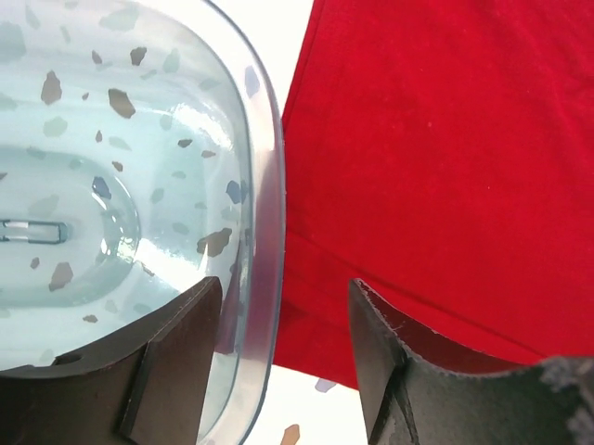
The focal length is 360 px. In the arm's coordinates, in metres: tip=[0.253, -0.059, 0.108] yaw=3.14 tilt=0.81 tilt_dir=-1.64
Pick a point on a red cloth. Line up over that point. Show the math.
Red cloth: at (440, 116)
Spot straight below the gripper: (280, 269)
Gap right in the picture ≈ 0.112 m
Gap up in the picture ≈ 0.097 m
Picture right, in the arm's axes = (cos(yaw), sin(yaw)) = (cos(3.14), sin(3.14)) = (-1.000, 0.002)
Picture up, in the arm's axes = (-sin(yaw), cos(yaw)) = (-0.002, -1.000)
Move = gap right * picture right + gap up * picture up = 0.112 * (-1.000, 0.002) + 0.097 * (-0.002, -1.000) = (-0.112, -0.097) m
New position = tip + move = (0.253, -0.059) + (-0.112, -0.097) = (0.141, -0.156) m
Length of the move = sqrt((-0.112)^2 + (-0.097)^2) = 0.148 m
Already lined up (within 0.02 m)? 0.148 >= 0.02, so no
